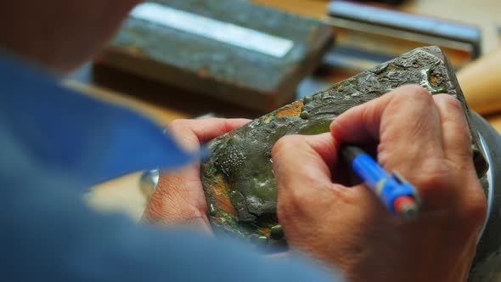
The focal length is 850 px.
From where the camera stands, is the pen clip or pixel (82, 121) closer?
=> In this photo, of the pen clip and pixel (82, 121), the one closer to the camera is pixel (82, 121).
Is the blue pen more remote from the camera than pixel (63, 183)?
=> Yep
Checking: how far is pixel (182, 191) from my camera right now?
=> Pixel (182, 191) lies at roughly 72.5 cm from the camera.
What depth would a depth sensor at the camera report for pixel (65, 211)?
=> The depth of pixel (65, 211) is 42.8 cm.
